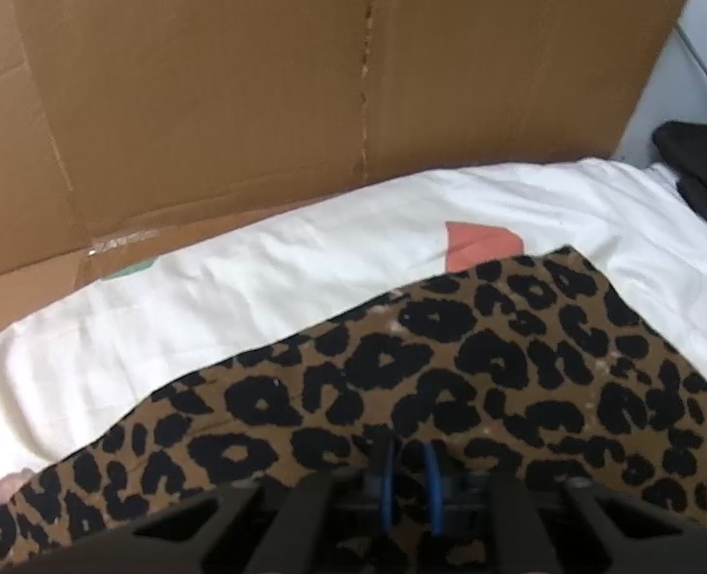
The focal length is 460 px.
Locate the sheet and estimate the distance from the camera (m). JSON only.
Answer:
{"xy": [297, 274], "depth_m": 0.247}

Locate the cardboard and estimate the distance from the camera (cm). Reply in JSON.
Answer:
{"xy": [260, 70], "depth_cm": 24.5}

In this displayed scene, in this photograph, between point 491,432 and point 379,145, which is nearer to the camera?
point 491,432

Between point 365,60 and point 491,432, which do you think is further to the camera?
point 365,60

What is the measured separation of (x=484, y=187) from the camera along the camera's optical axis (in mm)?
287

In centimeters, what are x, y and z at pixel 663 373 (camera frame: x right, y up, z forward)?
(15.0, -3.9, 18.0)

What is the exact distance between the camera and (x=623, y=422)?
0.517ft

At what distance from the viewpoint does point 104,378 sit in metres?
0.198

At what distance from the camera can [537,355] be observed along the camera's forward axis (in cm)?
17.5

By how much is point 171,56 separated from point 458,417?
9.52 inches

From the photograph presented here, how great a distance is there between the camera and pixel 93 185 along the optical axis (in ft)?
0.866

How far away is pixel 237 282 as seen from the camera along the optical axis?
0.798 ft

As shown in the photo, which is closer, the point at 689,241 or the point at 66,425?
the point at 66,425

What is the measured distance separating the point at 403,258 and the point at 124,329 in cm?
15.7

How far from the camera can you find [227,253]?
25.9 cm

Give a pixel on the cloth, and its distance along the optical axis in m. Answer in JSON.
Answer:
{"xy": [470, 378], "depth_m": 0.165}

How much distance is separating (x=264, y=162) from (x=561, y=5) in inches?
8.66

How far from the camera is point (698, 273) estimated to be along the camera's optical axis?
0.238 meters

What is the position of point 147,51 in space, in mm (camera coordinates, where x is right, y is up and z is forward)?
(-121, 137, 217)

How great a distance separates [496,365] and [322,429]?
7.2 cm
